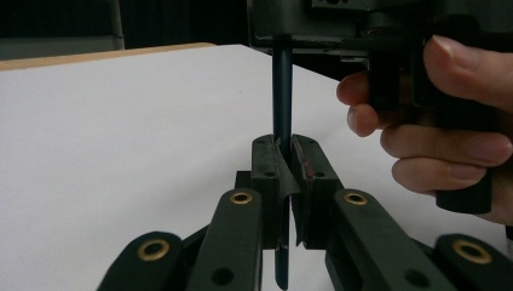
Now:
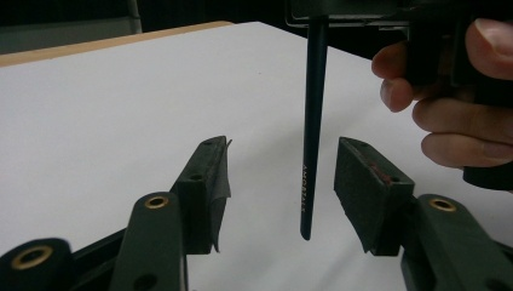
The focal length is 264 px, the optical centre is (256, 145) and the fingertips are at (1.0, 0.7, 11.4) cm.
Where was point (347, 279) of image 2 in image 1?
out of view
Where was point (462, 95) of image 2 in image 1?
[424, 121]
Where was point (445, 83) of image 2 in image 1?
[407, 110]
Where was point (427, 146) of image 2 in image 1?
[397, 172]
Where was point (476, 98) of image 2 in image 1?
[437, 122]
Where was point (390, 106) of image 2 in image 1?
[356, 130]
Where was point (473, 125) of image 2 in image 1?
[438, 147]
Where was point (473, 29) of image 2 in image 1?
[431, 43]
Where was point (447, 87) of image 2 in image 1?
[409, 116]
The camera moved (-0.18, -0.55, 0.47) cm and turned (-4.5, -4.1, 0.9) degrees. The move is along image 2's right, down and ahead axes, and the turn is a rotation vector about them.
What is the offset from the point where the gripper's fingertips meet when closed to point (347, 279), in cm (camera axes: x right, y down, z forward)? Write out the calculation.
In image 1: out of view, so can't triangulate
Depth by eye ≈ 15.0 cm
Right of the camera = (x − centre x) × depth / focal length = (347 − 256) × 15.0 / 264 = 5.2 cm
Down from the camera = (y − centre y) × depth / focal length = (279 − 145) × 15.0 / 264 = 7.6 cm
From the fingertips = (right, down, depth) − fingertips = (5.2, 7.6, 15.0) − (1.0, 0.7, 11.4) = (4.2, 6.9, 3.6) cm
Between the fingers? no
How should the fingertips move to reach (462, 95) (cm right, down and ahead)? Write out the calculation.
In image 1: (424, 121)
Lens distortion: small
Corrected for the turn = (424, 121) rotated by (4.5, 4.1, -0.9) degrees = (453, 95)
Parallax in x = 453 − 462 = -9 px, too small to triangulate
Depth by eye ≈ 14.1 cm
Right of the camera = (x − centre x) × depth / focal length = (462 − 256) × 14.1 / 264 = 11.0 cm
Down from the camera = (y − centre y) × depth / focal length = (95 − 145) × 14.1 / 264 = -2.7 cm
From the fingertips = (right, down, depth) − fingertips = (11.0, -2.7, 14.1) − (1.0, 0.7, 11.4) = (10.0, -3.4, 2.7) cm
Between the fingers? no
